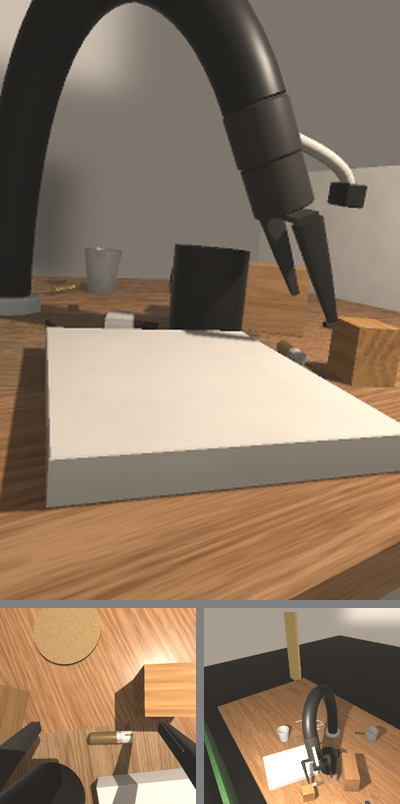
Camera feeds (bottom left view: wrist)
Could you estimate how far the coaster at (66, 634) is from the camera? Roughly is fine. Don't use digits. one hundred sixty-six millimetres
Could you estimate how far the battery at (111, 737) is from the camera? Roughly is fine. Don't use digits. one hundred forty-seven millimetres
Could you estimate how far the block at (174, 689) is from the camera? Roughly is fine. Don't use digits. one hundred two millimetres
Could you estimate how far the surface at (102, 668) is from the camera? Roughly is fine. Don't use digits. one hundred sixty-four millimetres
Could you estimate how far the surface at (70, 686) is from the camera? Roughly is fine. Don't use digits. one hundred sixty-nine millimetres
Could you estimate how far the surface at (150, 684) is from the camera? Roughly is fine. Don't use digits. one hundred four millimetres
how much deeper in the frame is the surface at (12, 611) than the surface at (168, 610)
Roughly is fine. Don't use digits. twenty-four millimetres
